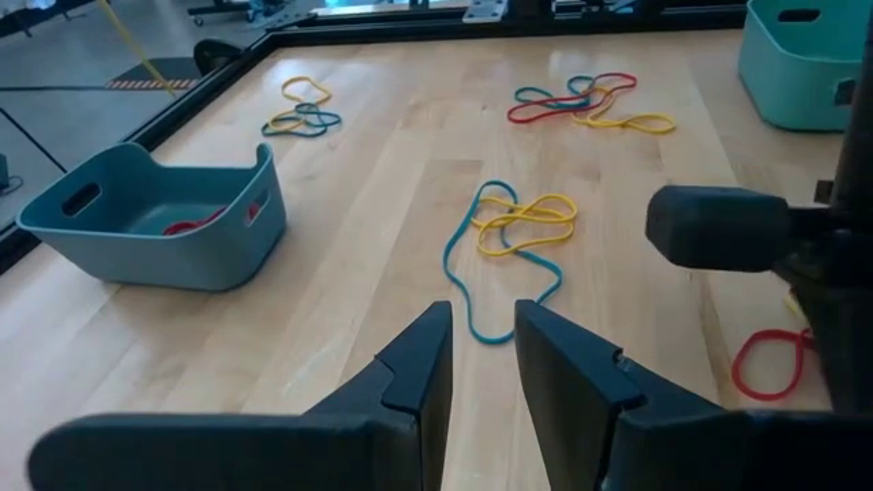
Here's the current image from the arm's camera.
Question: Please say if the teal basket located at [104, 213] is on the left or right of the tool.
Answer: Left.

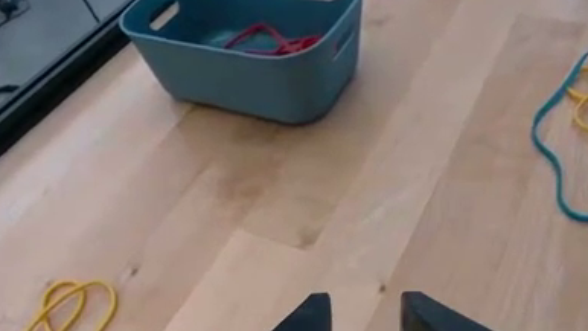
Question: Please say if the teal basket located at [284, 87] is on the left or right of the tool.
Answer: Left.

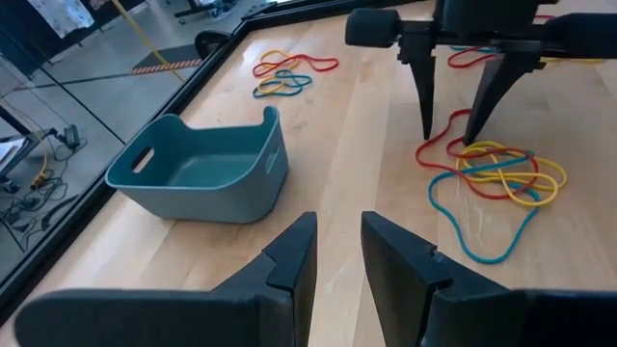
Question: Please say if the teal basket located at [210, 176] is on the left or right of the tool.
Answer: Left.

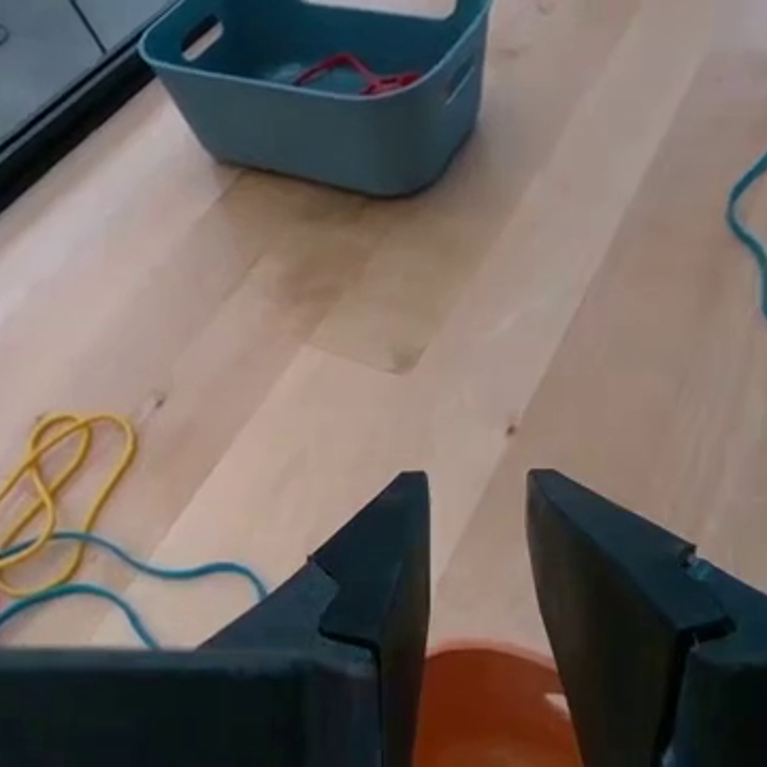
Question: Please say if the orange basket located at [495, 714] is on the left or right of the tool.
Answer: Right.

